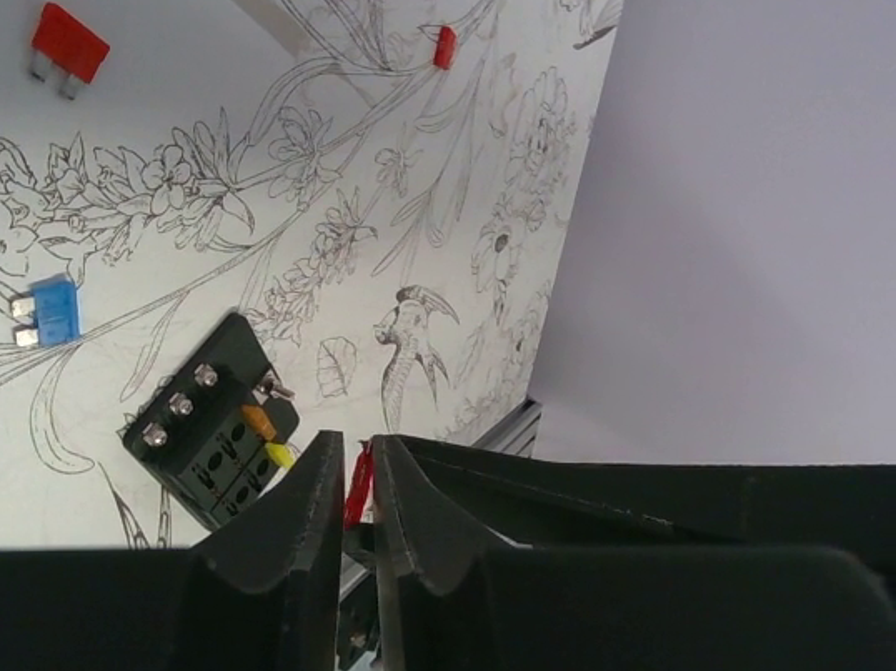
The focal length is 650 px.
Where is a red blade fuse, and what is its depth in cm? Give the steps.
Location: (65, 47)
Opposite edges: (43, 80), (81, 24)
Size in the image = √((81 - 43)² + (80 - 24)²) = 68 px
True size ≈ 1.8 cm
Depth = focal length · true size / size in the image = 650 · 1.8 / 68 = 17.2 cm
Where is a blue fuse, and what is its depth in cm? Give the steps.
Location: (47, 310)
Opposite edges: (41, 282), (48, 345)
Size in the image = √((48 - 41)² + (345 - 282)²) = 63 px
True size ≈ 2.0 cm
Depth = focal length · true size / size in the image = 650 · 2.0 / 63 = 20.6 cm
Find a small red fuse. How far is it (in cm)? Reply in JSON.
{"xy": [447, 40], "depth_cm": 33.4}
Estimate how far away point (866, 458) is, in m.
0.597
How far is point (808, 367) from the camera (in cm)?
59.5
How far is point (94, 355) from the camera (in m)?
0.220
